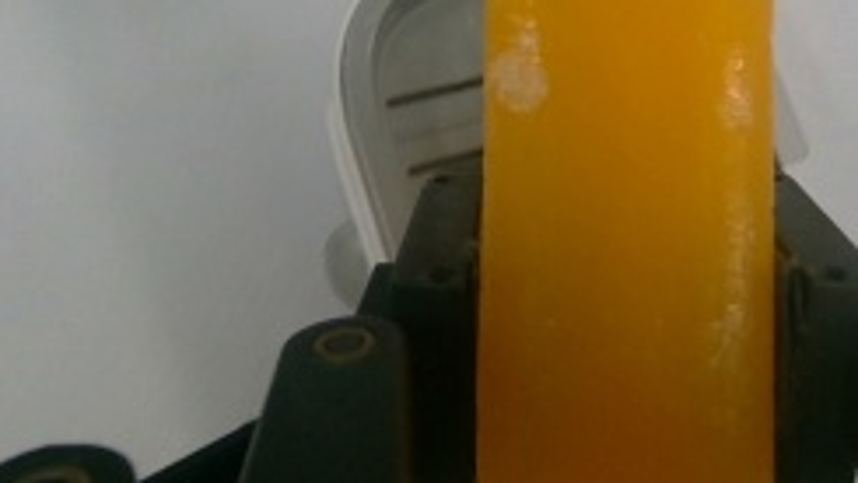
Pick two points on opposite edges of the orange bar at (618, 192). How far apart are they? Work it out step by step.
Actual size ~ 2.9 cm
Edge pixels: (485, 192), (768, 192)
Apparent size = 768 - 485 = 283 px
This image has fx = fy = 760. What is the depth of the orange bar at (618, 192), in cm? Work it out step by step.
Depth = focal length * actual size / apparent size = 760 * 2.9 / 283 = 7.8 cm
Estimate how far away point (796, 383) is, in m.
0.08
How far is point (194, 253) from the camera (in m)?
0.20
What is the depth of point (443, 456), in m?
0.08
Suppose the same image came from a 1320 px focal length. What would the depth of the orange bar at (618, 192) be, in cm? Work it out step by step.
Depth = focal length * actual size / apparent size = 1320 * 2.9 / 283 = 13.5 cm
